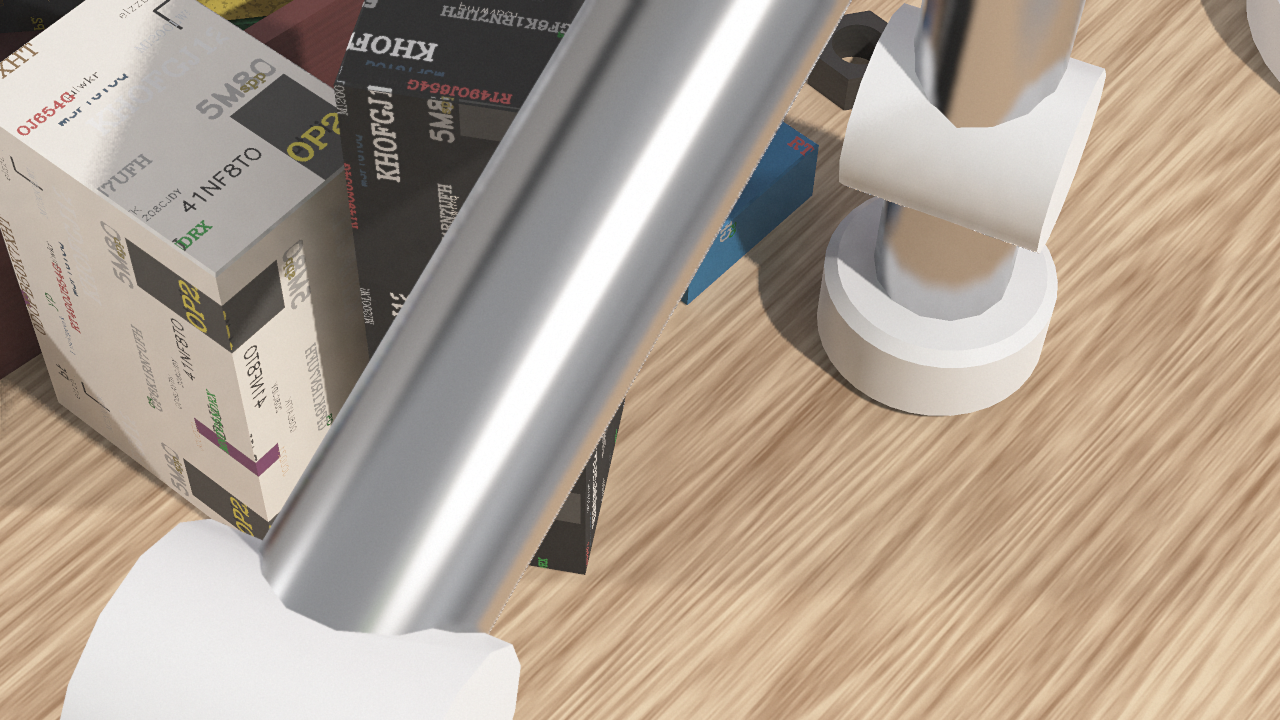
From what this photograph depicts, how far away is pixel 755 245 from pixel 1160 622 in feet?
0.635

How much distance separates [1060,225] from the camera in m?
0.779

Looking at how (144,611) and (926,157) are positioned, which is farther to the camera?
(926,157)

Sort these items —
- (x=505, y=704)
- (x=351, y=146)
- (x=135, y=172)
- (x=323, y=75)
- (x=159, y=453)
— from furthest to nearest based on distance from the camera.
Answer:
1. (x=323, y=75)
2. (x=159, y=453)
3. (x=135, y=172)
4. (x=351, y=146)
5. (x=505, y=704)

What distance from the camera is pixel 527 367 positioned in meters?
0.395

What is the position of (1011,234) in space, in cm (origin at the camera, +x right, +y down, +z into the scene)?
(11.1, -3.8, 65.4)

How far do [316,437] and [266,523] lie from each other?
0.104 feet

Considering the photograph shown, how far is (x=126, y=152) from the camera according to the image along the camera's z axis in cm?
59.2

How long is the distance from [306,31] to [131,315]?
5.81 inches

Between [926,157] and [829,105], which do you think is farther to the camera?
[829,105]

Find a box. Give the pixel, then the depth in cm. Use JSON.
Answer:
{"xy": [184, 245], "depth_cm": 57.3}

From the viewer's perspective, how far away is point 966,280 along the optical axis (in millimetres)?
692

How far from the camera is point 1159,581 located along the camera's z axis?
2.273 ft

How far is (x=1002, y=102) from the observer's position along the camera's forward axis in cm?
63.0

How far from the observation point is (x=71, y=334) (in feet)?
2.200

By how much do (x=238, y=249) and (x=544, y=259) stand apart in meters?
0.197

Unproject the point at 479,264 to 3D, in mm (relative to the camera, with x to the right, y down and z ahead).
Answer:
(-29, -18, 400)

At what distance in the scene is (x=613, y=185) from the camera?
400 millimetres
